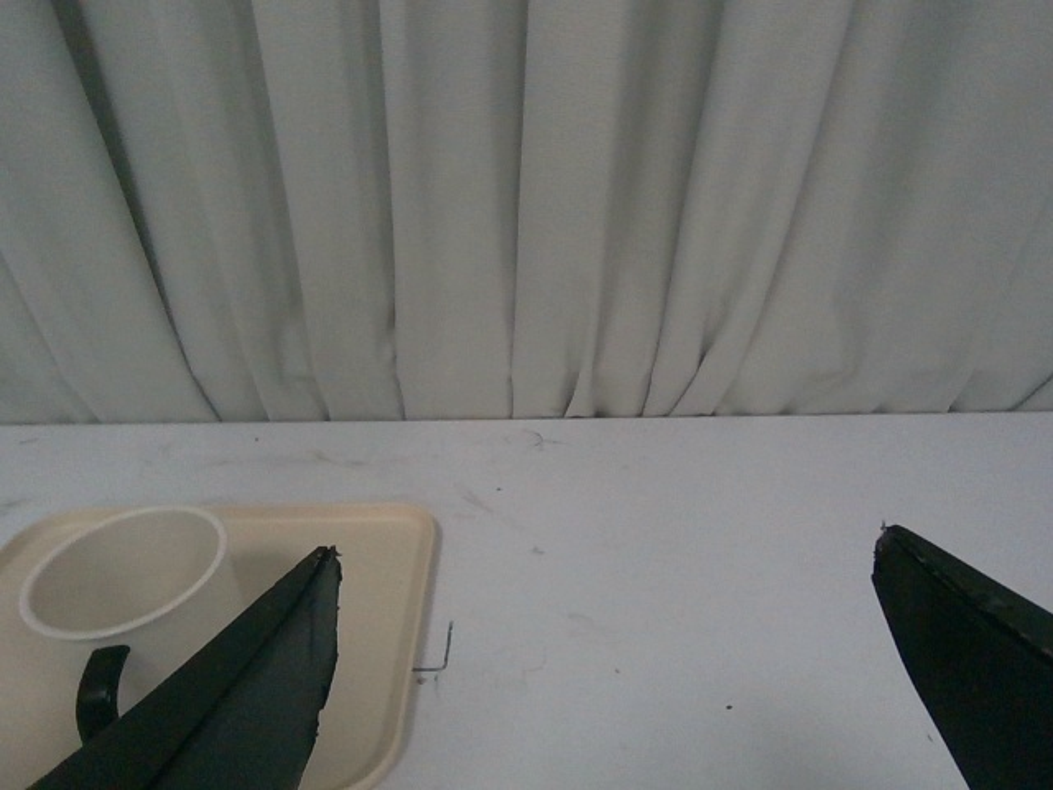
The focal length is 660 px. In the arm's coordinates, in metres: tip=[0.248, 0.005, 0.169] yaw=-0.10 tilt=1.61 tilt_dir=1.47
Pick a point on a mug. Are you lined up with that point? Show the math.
Mug: at (120, 573)
Going straight down, the gripper lands: below the picture
Error right in the picture ≈ -0.243 m
Error up in the picture ≈ 0.202 m
Picture right, in the arm's axes = (cos(yaw), sin(yaw)) = (cos(-0.10), sin(-0.10)) = (0.995, -0.100)
Picture up, in the arm's axes = (-sin(yaw), cos(yaw)) = (0.100, 0.995)
Move = error right × picture right + error up × picture up = -0.243 × (0.995, -0.100) + 0.202 × (0.100, 0.995) = (-0.222, 0.225) m
Target = tip + move = (0.248, 0.005) + (-0.222, 0.225) = (0.026, 0.230) m
Distance to move = √((-0.222)² + 0.225²) = 0.316 m
Lined up (within 0.02 m)? 0.316 ≥ 0.02, so no
